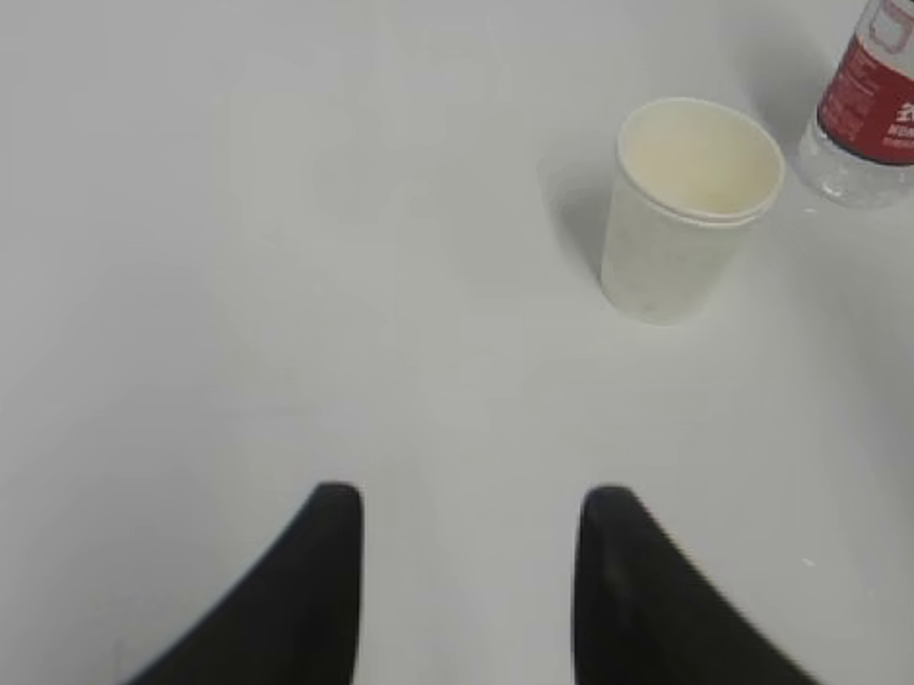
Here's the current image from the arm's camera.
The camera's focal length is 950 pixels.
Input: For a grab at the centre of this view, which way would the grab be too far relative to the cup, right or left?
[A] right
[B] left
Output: B
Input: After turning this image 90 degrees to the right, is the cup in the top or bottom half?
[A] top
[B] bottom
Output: B
